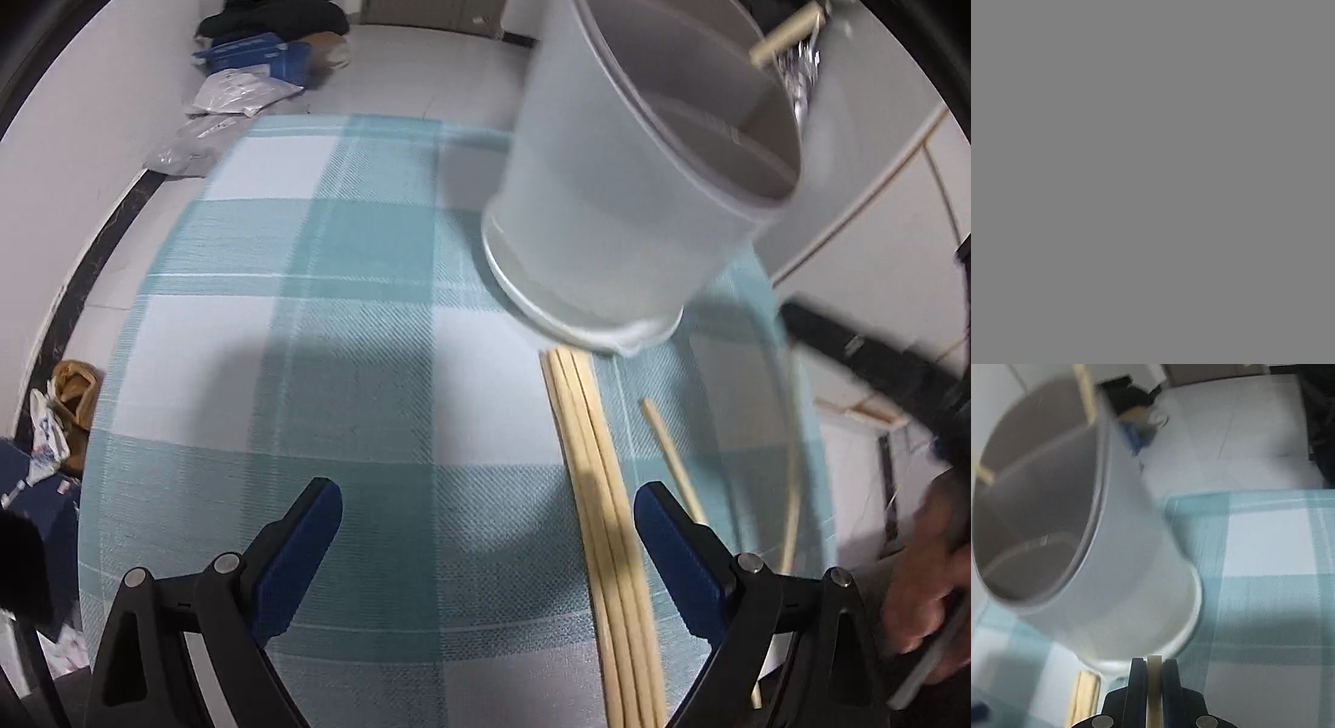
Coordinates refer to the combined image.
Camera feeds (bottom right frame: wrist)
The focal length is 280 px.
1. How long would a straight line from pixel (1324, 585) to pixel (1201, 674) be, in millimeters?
111 millimeters.
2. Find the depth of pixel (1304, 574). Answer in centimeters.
19 centimeters.
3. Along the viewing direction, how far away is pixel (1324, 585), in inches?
7 inches.
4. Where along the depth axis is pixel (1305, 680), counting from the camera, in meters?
0.14 meters.
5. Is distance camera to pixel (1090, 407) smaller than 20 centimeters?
Yes.
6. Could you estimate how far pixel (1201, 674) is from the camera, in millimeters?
167 millimeters.
